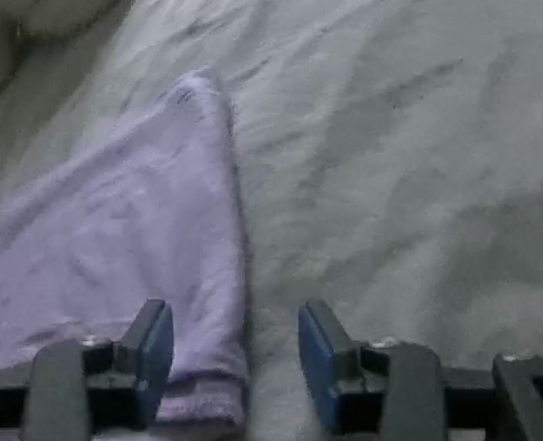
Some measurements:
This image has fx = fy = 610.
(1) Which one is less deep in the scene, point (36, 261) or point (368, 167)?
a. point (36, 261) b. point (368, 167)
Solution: b. point (368, 167)
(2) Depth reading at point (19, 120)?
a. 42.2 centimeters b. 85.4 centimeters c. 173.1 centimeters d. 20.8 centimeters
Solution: a. 42.2 centimeters
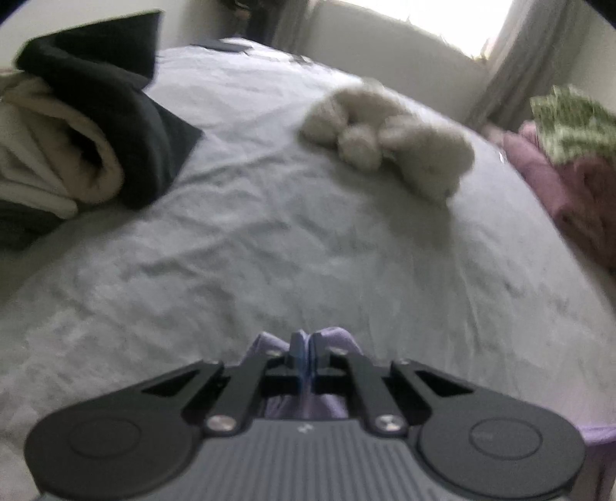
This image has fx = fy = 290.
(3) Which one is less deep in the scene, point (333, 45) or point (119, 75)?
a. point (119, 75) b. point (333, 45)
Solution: a. point (119, 75)
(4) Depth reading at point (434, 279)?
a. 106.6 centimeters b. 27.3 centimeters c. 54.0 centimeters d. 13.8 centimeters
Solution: b. 27.3 centimeters
